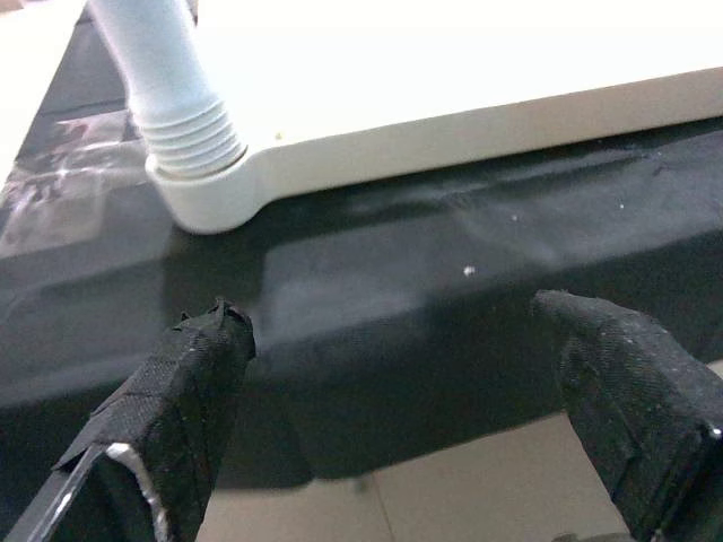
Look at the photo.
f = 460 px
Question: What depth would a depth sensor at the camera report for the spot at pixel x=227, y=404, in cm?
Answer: 8.5cm.

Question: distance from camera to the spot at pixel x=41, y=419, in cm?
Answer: 16.9cm.

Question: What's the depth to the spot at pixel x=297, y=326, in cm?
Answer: 18.6cm.

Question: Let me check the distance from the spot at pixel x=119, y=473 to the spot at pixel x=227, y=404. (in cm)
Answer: 2.7cm.

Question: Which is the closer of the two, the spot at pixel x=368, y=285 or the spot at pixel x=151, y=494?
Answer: The spot at pixel x=151, y=494.

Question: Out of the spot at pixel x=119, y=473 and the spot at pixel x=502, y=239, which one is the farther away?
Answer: The spot at pixel x=502, y=239.

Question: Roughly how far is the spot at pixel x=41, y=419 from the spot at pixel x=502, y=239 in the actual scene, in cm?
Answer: 19.3cm.

